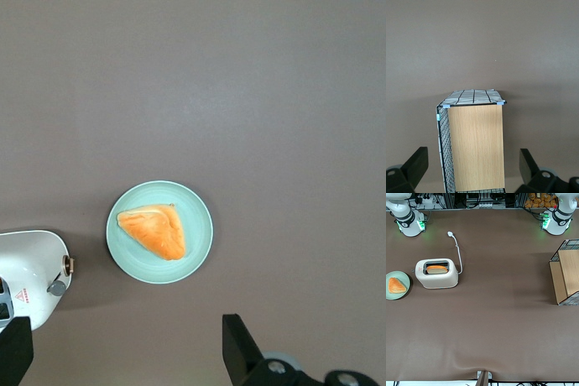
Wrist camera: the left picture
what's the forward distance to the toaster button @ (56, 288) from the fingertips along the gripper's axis ~12.7 inches
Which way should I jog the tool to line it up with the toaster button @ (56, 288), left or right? Left
